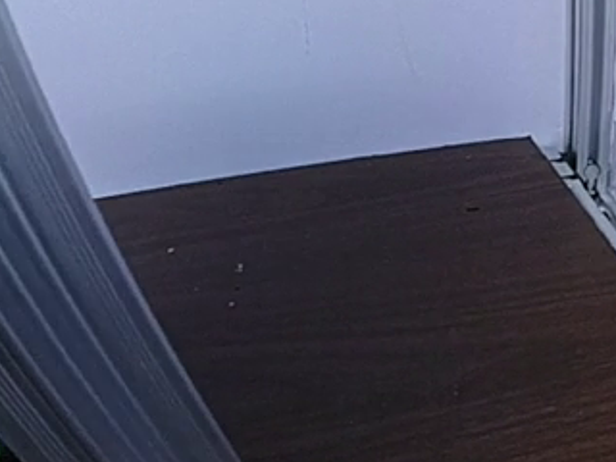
depth from camera for the point at 528,158
Measure in cm. Return JSON. Answer: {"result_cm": 45.5}
depth from camera for the point at 79,430
Measure in cm. Return JSON. Answer: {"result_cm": 9.9}
depth from camera for the point at 256,14
Measure in cm. Return JSON. Answer: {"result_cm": 45.1}
depth from camera for the point at 389,85
Measure in cm. Return JSON. Answer: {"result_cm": 47.7}
depth from camera for the point at 27,335
Measure in cm. Return JSON. Answer: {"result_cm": 9.1}
depth from camera for the point at 436,174
Measure in cm. Return JSON. Answer: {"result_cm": 45.4}
So how far away from us is the point at 241,451 in this picture, in cm? Return JSON. Answer: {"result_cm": 26.7}
